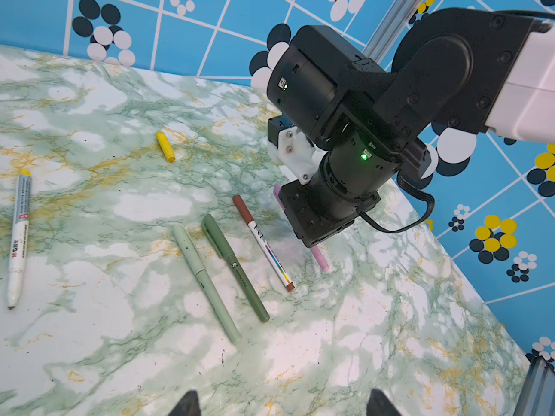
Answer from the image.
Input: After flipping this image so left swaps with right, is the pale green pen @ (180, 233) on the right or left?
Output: right
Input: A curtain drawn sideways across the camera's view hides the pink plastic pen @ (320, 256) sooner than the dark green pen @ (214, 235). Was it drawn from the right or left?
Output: right
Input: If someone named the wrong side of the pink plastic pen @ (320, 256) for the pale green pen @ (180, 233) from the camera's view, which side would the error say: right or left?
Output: right
